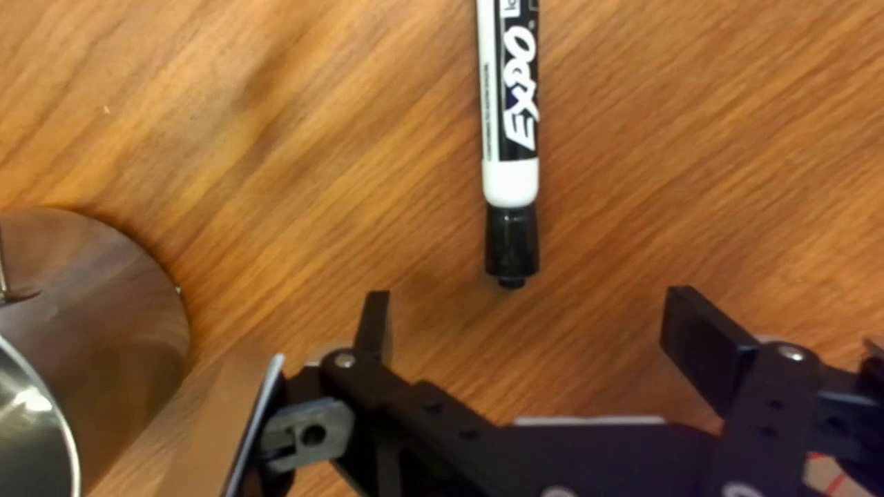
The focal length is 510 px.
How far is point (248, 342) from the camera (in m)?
0.200
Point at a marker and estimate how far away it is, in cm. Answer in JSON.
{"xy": [511, 197], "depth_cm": 16.4}
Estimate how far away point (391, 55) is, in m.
0.163
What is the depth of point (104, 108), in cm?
17.1
